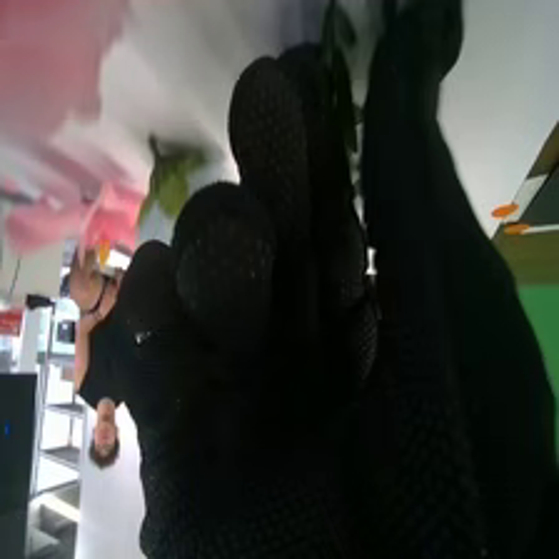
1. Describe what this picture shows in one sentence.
A large black textured gripper or gloved hand fills the middle of an upside-down view, with blurry pink flowers and green leaves beside it and a person in a dark shirt near metal shelves in the background.
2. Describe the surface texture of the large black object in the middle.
A fine, bumpy, mesh-like texture
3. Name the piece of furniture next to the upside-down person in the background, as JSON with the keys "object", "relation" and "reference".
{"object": "metal shelving rack", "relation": "next to", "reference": "person"}
4. Find the depth of the point at column 340, row 63.
3.5 inches, roughly.
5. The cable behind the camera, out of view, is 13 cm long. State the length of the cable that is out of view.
13 cm
